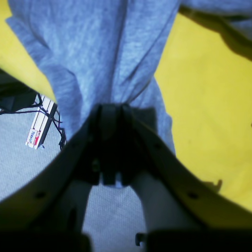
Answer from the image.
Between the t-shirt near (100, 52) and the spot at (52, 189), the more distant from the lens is the t-shirt near (100, 52).
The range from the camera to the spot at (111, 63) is 12 centimeters.
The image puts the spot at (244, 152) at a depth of 19 centimeters.
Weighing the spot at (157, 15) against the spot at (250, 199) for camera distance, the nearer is the spot at (157, 15).
